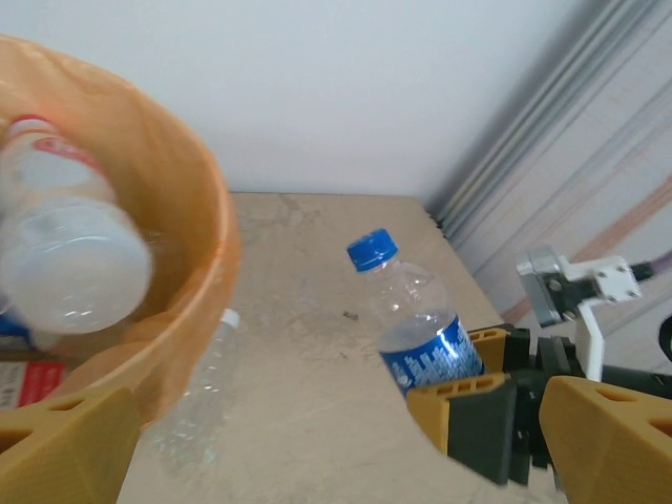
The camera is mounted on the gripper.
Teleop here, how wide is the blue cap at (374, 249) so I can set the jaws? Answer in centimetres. 2.0
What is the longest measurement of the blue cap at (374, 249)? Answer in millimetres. 28
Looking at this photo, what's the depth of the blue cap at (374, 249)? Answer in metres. 0.260
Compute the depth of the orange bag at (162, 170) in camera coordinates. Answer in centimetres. 28.9
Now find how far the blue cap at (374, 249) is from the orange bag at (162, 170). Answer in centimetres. 16.0
